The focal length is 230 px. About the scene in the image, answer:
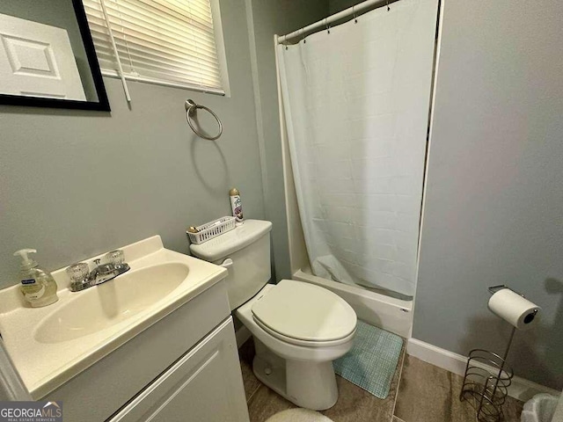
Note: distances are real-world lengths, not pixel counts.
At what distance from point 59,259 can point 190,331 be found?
49cm

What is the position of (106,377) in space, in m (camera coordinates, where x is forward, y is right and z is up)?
(0.48, -0.37, -0.35)

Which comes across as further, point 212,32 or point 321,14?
point 321,14

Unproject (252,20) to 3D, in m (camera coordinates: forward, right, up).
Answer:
(1.20, -0.16, 1.01)

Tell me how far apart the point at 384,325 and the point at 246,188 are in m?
1.21

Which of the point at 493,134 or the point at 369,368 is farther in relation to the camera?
the point at 369,368

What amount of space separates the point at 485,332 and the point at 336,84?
141cm

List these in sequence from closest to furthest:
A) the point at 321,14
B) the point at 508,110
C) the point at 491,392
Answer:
the point at 508,110, the point at 491,392, the point at 321,14

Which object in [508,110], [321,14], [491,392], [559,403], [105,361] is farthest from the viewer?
[321,14]

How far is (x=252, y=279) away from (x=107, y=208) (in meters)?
0.67

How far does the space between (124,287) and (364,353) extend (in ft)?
4.16

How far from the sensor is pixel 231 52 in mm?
1151

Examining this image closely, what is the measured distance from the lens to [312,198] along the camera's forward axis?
1498 millimetres

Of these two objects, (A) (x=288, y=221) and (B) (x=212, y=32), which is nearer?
(B) (x=212, y=32)

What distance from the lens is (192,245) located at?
3.28ft

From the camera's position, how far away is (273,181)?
1.48m

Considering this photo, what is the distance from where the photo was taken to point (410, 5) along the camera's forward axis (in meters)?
0.95

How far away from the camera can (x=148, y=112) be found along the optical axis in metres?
0.88

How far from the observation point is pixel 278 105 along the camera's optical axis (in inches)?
55.6

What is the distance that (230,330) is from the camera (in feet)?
2.59

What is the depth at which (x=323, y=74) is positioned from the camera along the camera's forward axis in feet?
4.04

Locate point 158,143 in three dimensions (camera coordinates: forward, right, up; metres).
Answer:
(0.92, -0.50, 0.27)

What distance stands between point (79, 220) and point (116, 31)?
69cm
